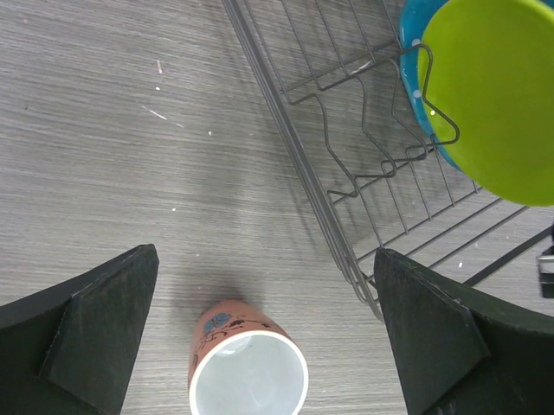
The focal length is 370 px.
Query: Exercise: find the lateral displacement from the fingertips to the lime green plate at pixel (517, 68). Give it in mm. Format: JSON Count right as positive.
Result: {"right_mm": 158}
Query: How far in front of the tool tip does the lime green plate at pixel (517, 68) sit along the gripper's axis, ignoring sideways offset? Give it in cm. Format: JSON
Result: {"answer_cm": 13.4}
